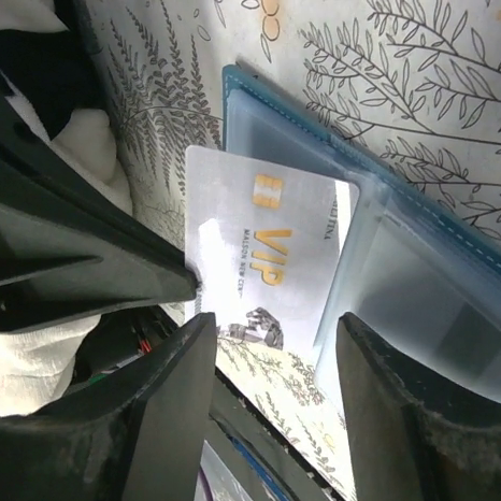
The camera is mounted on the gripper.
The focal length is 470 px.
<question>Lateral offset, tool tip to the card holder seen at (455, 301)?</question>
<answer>right: 4.7 cm</answer>
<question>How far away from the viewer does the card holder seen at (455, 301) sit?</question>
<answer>12.1 cm</answer>
